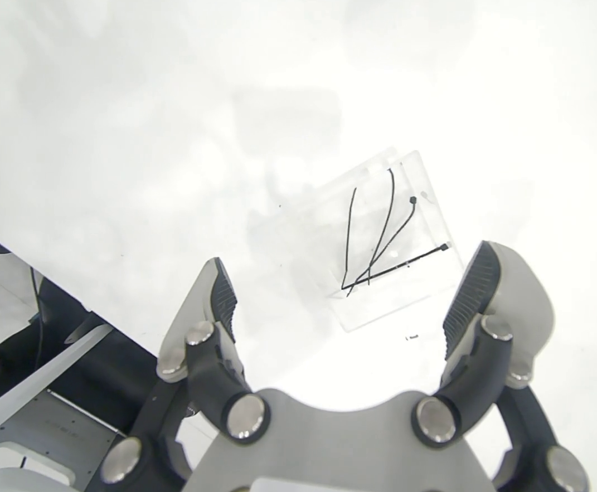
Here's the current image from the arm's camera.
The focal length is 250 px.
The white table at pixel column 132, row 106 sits 17.9 centimetres from the camera.
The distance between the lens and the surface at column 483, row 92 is 13.7 centimetres.
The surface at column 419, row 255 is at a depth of 18.6 centimetres.
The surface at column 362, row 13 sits 13.6 centimetres from the camera.
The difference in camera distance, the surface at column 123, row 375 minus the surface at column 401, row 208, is 48.7 centimetres.
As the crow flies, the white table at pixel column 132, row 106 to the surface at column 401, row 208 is 19.0 centimetres.
